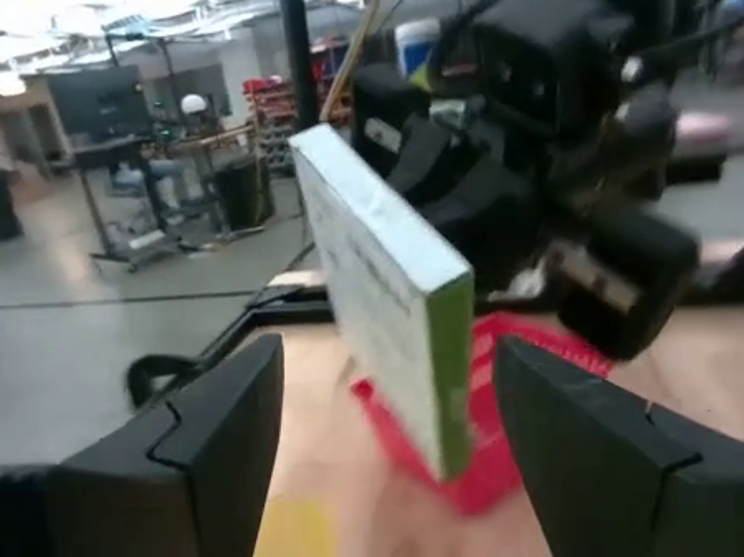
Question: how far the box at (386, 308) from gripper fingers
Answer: The box at (386, 308) is 5 centimeters away.

